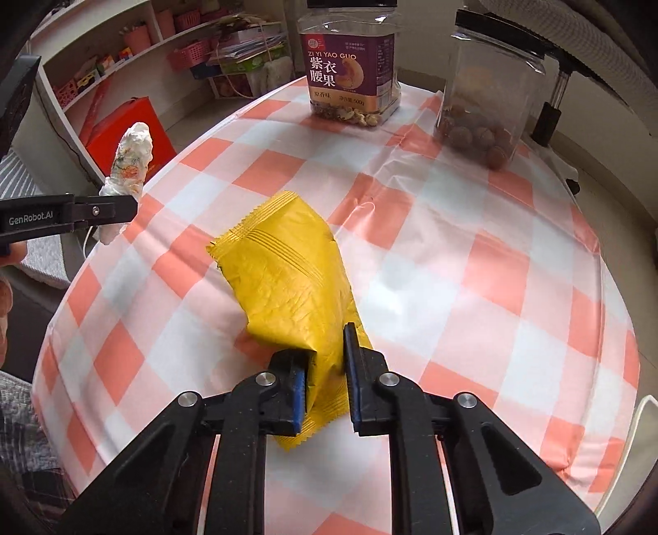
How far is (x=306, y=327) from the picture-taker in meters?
0.09

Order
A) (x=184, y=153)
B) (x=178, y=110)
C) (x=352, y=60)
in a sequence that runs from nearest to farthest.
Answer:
(x=352, y=60) < (x=184, y=153) < (x=178, y=110)

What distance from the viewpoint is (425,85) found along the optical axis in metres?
0.85

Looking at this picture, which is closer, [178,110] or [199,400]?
[199,400]

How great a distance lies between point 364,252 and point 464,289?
0.246ft

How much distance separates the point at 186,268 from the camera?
18.3 centimetres

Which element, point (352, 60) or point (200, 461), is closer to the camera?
point (200, 461)

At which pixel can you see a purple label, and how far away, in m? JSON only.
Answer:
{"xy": [350, 70], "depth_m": 0.197}

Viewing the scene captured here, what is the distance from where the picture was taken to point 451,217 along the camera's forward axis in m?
0.18

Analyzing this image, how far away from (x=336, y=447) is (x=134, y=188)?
0.688 feet

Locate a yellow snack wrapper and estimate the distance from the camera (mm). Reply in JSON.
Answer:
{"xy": [288, 280], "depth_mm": 100}

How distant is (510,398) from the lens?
0.381ft

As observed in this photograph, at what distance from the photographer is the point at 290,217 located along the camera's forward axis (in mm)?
125

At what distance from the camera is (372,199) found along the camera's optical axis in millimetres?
198

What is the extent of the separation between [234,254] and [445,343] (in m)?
0.13

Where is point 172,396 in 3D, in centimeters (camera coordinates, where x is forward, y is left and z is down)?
(13.4, 10.8, 8.8)

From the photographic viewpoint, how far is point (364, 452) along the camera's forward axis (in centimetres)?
11.5

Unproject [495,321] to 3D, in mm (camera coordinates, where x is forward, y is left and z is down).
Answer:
(143, -113, 36)

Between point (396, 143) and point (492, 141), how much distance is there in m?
0.11
